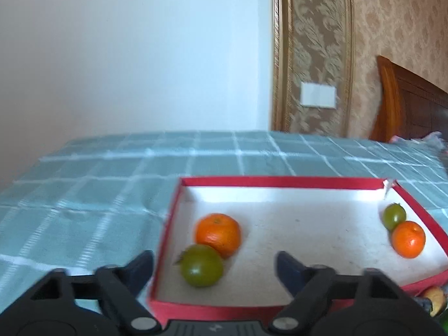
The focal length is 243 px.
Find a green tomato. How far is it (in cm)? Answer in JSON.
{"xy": [202, 266], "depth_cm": 17.8}
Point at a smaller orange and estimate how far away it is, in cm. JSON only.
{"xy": [408, 238], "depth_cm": 19.4}
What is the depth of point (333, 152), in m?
0.50
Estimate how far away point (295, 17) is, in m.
0.65
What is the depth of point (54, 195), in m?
0.33
